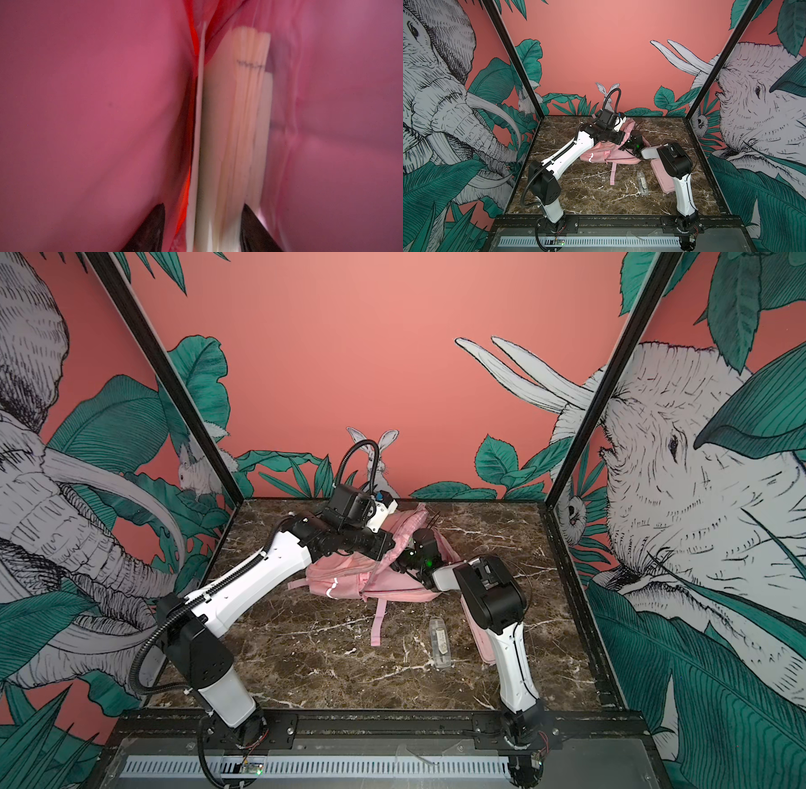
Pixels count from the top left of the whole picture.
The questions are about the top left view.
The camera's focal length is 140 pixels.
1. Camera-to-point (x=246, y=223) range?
0.076 m.
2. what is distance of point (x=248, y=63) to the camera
0.068 m.
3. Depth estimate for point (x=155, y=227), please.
0.075 m.
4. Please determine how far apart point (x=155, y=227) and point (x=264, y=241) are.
0.054 m.
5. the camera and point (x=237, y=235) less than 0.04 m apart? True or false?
False.
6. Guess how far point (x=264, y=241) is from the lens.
0.063 m.
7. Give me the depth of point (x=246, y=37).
0.067 m.
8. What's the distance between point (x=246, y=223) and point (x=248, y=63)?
0.077 m.
